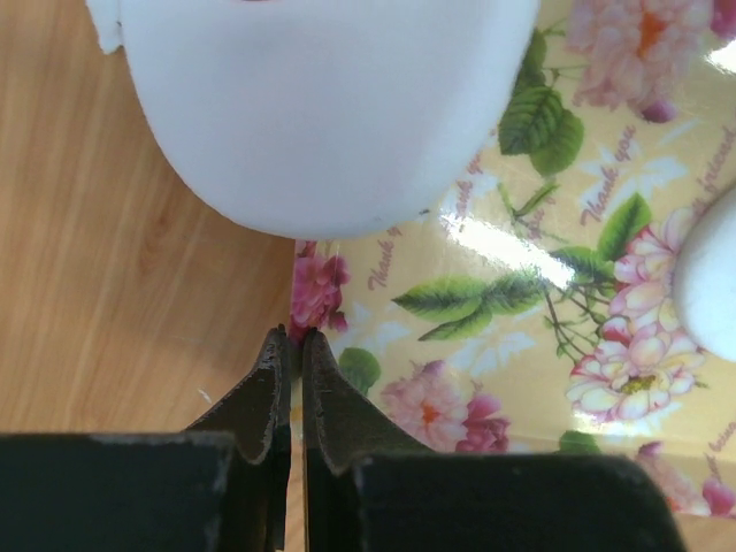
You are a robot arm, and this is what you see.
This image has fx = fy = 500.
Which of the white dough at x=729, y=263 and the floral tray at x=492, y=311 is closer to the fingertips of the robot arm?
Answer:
The floral tray
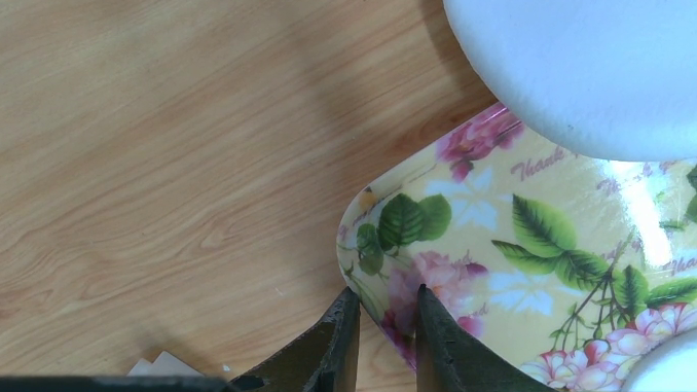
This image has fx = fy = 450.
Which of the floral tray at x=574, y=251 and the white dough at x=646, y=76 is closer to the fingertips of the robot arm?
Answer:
The floral tray
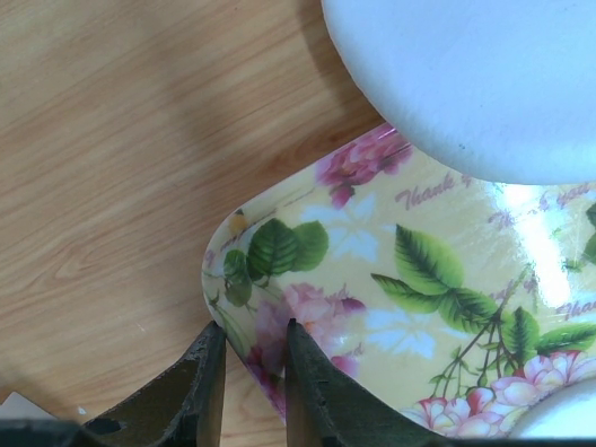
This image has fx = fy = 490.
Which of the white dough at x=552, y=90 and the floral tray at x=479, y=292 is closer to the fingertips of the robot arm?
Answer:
The floral tray
